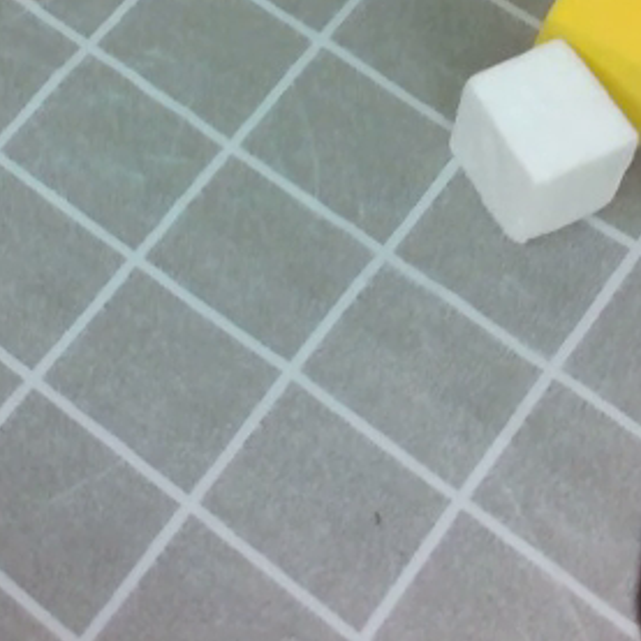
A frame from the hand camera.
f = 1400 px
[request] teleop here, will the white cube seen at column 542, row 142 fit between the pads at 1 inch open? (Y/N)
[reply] N
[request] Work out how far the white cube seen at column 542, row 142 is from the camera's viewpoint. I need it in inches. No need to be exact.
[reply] Depth: 13 inches.
